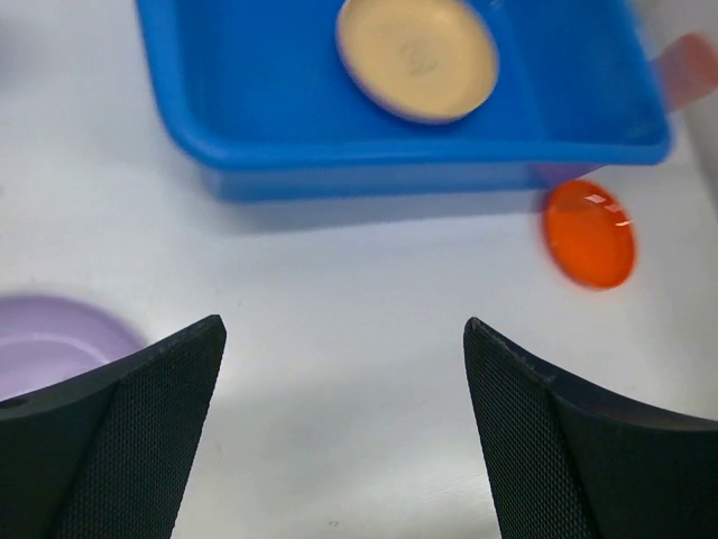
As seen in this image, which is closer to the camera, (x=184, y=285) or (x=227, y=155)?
(x=227, y=155)

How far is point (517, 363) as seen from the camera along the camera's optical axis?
101 mm

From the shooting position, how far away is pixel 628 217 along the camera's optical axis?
1.980ft

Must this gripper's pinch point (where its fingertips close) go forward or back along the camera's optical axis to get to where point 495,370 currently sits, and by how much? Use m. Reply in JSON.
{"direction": "back", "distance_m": 0.035}

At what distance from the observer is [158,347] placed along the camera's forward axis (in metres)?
0.111

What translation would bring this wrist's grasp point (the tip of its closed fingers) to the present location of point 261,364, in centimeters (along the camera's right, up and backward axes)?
(-8.2, -6.6, -25.2)

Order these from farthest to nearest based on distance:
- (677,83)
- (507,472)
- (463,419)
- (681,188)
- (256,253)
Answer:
(681,188) → (677,83) → (463,419) → (256,253) → (507,472)

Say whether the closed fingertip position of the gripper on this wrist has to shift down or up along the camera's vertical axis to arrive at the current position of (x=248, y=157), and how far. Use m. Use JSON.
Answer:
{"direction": "up", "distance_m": 0.094}

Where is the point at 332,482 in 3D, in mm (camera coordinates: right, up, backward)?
(-24, -188, -396)

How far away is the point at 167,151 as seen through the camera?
0.422 metres

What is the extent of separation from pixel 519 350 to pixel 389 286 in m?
0.354

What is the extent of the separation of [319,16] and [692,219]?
24.73 inches

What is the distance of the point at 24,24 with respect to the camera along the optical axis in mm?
407

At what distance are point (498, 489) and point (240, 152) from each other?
253 millimetres

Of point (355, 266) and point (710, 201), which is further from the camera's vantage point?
point (710, 201)

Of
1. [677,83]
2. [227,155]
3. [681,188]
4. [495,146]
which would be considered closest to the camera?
[227,155]

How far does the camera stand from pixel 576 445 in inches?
2.84

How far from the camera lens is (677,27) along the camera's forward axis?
76.1cm

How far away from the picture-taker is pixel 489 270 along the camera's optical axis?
0.517 metres

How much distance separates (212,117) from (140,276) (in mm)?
176

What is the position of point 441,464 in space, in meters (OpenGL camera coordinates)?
(0.082, -0.189, -0.435)

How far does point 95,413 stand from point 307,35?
0.527 meters

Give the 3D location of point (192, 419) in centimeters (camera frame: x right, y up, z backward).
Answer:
(-4.6, -4.1, -12.2)

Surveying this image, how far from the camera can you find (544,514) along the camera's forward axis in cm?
8.5

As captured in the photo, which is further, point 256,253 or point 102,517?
point 256,253

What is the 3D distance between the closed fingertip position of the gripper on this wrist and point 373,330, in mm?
301

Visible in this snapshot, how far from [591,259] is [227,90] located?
48.9 cm
